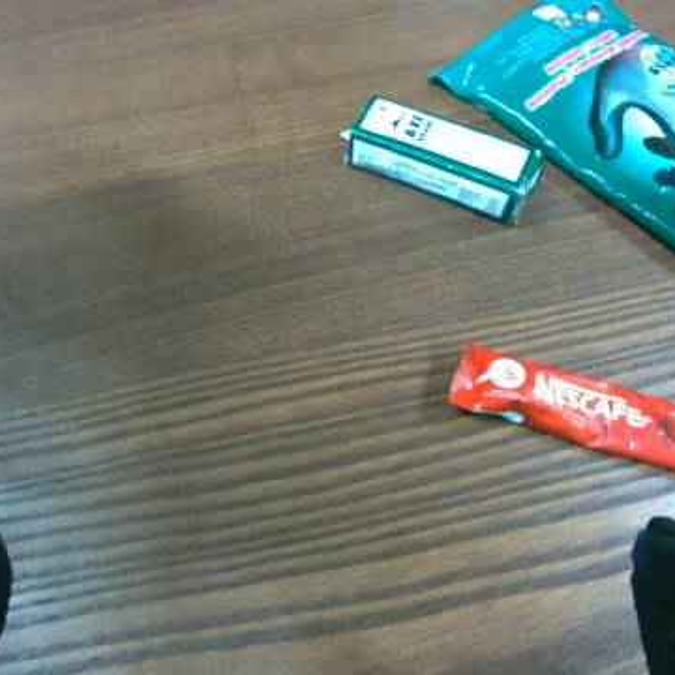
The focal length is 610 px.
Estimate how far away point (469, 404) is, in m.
0.25
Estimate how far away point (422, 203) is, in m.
0.32
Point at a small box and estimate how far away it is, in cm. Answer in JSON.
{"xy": [411, 147], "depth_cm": 30.1}
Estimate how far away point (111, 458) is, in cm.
24.5
